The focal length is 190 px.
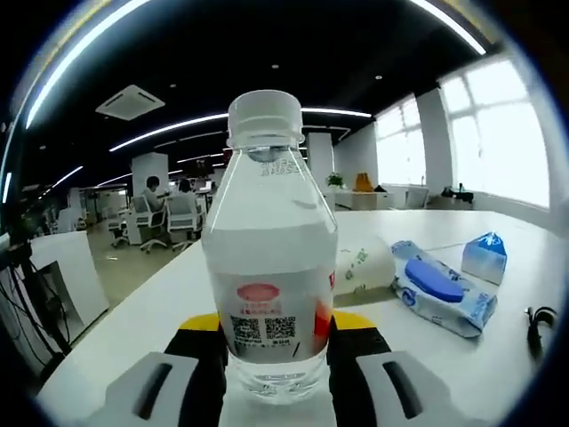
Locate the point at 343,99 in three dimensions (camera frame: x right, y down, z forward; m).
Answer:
(1.518, -3.113, 3.688)

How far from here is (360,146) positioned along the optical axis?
203.61 inches

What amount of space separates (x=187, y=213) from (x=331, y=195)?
2.638 m

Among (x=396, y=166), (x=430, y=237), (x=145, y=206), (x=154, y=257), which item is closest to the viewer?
(x=430, y=237)

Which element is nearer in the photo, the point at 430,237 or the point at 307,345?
the point at 307,345

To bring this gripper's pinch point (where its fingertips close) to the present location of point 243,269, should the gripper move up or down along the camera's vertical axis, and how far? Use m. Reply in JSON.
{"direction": "up", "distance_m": 0.035}

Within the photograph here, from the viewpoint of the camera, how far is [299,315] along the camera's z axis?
69 mm

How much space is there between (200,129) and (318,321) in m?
5.812

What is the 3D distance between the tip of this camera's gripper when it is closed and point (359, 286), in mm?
124

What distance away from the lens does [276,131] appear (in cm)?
6.6

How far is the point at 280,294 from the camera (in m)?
0.066

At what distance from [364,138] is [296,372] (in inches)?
240.25

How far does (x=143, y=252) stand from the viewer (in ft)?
9.174

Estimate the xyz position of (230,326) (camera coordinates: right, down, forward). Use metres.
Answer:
(-0.022, 0.043, 0.071)

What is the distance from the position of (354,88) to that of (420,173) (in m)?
2.362

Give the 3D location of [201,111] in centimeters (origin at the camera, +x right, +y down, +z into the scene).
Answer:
(-193.0, -274.0, 362.0)

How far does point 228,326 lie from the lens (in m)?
0.072

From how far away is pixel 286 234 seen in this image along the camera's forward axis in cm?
6.5

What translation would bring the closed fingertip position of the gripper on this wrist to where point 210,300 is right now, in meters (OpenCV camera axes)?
(-0.093, 0.049, 0.102)

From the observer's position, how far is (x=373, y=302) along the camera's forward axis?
0.656ft

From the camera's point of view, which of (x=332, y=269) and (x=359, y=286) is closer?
(x=332, y=269)

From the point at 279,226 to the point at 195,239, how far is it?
10.799 ft

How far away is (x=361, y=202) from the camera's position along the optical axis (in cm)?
347.3

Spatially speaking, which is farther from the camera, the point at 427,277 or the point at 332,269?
the point at 427,277

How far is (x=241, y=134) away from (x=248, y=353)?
96 millimetres

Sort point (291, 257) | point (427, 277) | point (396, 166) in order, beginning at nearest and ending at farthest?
point (291, 257) → point (427, 277) → point (396, 166)

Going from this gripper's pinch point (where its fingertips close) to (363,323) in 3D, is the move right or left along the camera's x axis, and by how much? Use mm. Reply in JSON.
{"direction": "right", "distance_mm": 47}
